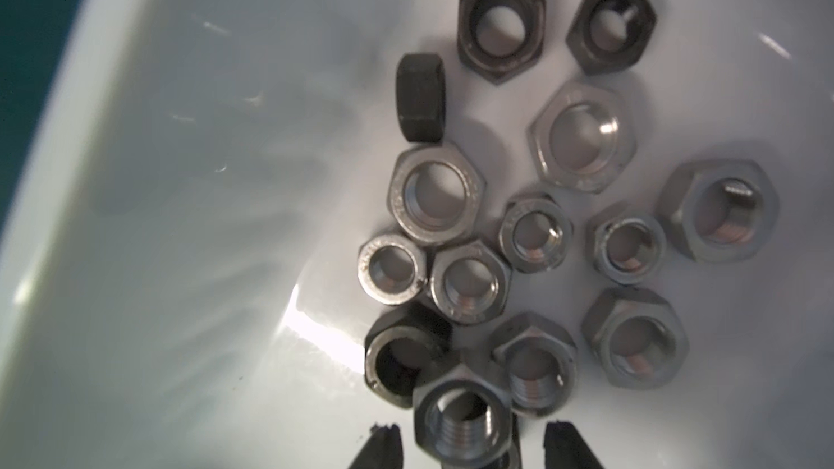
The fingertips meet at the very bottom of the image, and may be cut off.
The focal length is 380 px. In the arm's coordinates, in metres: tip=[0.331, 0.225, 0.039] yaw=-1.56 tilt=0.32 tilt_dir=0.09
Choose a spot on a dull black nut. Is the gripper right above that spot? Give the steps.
Dull black nut: at (418, 82)
Where the gripper would land: (481, 451)
Gap right in the image ≈ -0.015 m
Gap up in the image ≈ 0.087 m
Image right, in the arm's axes = (cos(yaw), sin(yaw)) = (cos(-1.56), sin(-1.56)) = (0.011, -1.000)
Image up, in the arm's axes = (-sin(yaw), cos(yaw)) = (1.000, 0.011)
Move = gap right * image right + gap up * image up = -0.015 * (0.011, -1.000) + 0.087 * (1.000, 0.011) = (0.087, 0.016) m
New position = tip + move = (0.331, 0.225) + (0.087, 0.016) = (0.418, 0.241) m
Distance to move = sqrt(0.087^2 + 0.016^2) = 0.088 m
Lined up (within 0.02 m)? 0.088 >= 0.02, so no
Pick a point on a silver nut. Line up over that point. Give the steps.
Silver nut: at (718, 208)
Where the gripper would land: (481, 451)
Gap right in the image ≈ 0.065 m
Gap up in the image ≈ 0.059 m
Image right, in the arm's axes = (cos(yaw), sin(yaw)) = (cos(-1.56), sin(-1.56)) = (0.011, -1.000)
Image up, in the arm's axes = (-sin(yaw), cos(yaw)) = (1.000, 0.011)
Move = gap right * image right + gap up * image up = 0.065 * (0.011, -1.000) + 0.059 * (1.000, 0.011) = (0.060, -0.064) m
New position = tip + move = (0.331, 0.225) + (0.060, -0.064) = (0.391, 0.161) m
Distance to move = sqrt(0.060^2 + (-0.064)^2) = 0.088 m
Lined up before the move (within 0.02 m)? 0.088 >= 0.02, so no
